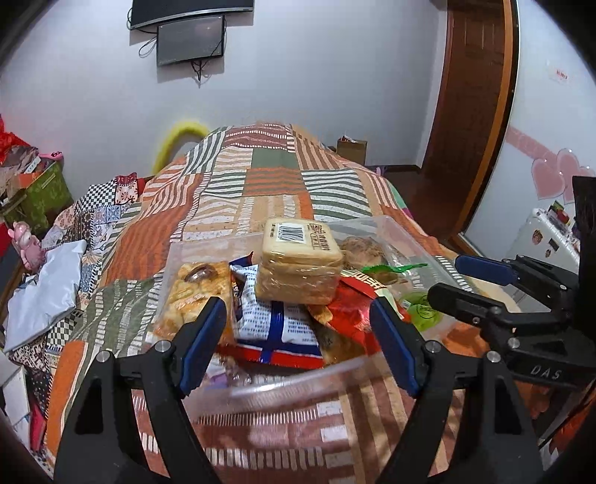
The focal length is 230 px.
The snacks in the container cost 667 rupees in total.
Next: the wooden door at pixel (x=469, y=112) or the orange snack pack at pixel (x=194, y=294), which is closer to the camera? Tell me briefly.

The orange snack pack is closest.

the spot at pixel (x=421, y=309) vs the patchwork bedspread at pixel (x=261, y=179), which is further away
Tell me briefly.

The patchwork bedspread is further away.

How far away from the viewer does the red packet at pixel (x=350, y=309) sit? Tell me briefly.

About 14.9 cm.

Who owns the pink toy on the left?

I can't tell from the photo who owns the pink toy.

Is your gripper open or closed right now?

It's open.

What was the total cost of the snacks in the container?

667 rupees.

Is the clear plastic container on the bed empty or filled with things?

Filled with packaged food.

